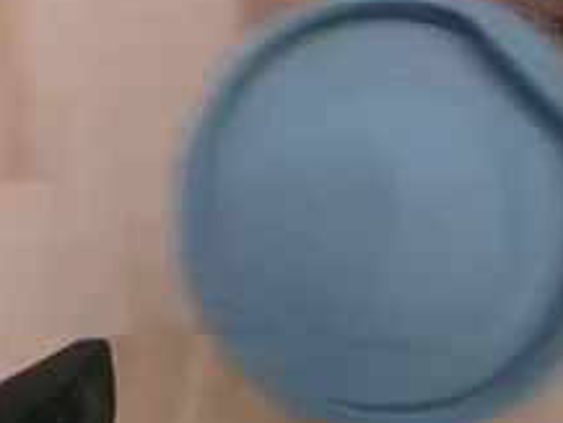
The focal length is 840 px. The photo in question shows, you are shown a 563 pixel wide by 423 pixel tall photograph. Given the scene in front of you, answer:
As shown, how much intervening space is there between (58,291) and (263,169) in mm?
74

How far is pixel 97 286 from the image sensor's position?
170mm

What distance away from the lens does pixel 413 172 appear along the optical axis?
11.3 cm

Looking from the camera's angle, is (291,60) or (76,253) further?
(76,253)

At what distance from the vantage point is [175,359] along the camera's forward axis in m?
0.170

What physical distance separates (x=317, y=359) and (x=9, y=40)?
0.329 feet

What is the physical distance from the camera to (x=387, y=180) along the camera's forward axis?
11.3 cm

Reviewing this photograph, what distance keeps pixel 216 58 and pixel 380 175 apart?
0.071 m

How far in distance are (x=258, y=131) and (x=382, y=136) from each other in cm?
1.7

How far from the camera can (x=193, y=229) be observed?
112 millimetres

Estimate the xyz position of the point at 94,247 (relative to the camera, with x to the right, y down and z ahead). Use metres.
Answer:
(-0.037, 0.007, 0.171)

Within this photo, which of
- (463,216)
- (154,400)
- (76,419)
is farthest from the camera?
(154,400)

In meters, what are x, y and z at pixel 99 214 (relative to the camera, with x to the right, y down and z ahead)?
(-0.036, 0.001, 0.171)

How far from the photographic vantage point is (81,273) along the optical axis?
17.0 centimetres

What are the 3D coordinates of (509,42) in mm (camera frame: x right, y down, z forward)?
(31, -23, 114)

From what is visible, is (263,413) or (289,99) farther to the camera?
(263,413)

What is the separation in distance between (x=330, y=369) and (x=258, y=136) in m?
0.033

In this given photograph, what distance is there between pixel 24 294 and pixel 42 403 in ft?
0.291

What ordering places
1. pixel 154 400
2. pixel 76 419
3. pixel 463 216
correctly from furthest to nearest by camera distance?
pixel 154 400 → pixel 463 216 → pixel 76 419

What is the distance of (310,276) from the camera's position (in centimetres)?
11.2

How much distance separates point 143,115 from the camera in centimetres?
17.2

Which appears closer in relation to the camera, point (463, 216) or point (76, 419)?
point (76, 419)

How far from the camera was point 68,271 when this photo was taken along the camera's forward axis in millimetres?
170
